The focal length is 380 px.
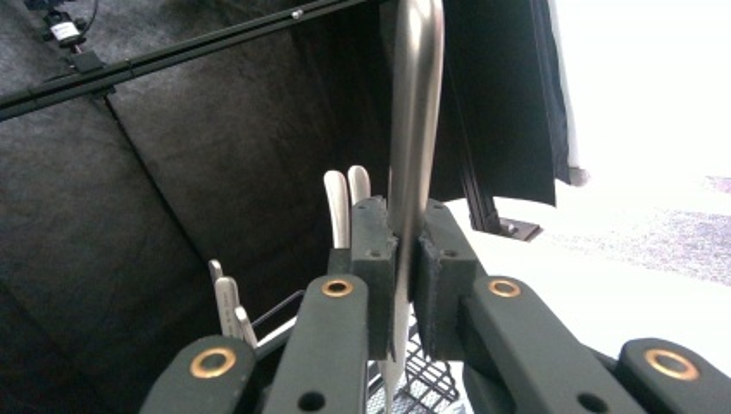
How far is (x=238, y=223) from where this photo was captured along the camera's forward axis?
1.123 m

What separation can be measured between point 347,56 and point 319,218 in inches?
21.43

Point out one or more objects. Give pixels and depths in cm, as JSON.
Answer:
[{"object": "knife", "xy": [414, 111], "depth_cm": 7.6}]

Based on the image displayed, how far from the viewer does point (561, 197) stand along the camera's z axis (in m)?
1.713

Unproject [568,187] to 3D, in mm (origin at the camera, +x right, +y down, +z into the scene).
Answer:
(966, -89, 1768)

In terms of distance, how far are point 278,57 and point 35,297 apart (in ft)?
2.765

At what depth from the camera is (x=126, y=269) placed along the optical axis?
3.149ft

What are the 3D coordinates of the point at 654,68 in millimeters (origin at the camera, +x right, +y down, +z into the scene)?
(1046, -498, 1340)

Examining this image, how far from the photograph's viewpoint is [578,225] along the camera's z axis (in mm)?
1496

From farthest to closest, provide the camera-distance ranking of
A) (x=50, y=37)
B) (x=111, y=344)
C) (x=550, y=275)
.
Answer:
(x=111, y=344), (x=50, y=37), (x=550, y=275)

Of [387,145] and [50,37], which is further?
[387,145]

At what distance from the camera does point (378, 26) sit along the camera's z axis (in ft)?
4.285

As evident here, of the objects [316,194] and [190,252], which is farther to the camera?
[316,194]

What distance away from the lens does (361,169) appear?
1.032 feet

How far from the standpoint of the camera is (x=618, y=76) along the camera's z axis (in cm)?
144.3

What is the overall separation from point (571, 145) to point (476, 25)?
2.793 feet

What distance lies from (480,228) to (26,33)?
1.495 metres

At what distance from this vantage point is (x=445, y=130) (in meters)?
1.447
